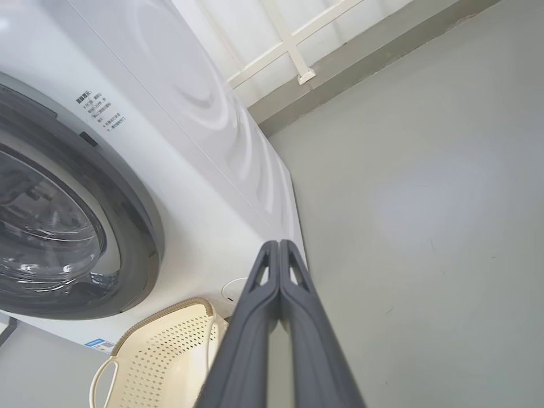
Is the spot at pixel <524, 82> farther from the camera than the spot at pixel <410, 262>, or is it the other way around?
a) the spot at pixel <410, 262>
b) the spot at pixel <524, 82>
b
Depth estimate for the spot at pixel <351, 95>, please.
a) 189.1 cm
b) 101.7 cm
b
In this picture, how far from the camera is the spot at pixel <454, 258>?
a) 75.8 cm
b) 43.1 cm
b
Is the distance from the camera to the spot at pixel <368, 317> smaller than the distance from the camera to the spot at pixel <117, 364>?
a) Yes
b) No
a
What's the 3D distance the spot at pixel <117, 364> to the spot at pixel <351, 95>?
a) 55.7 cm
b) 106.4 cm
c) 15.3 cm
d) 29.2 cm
b
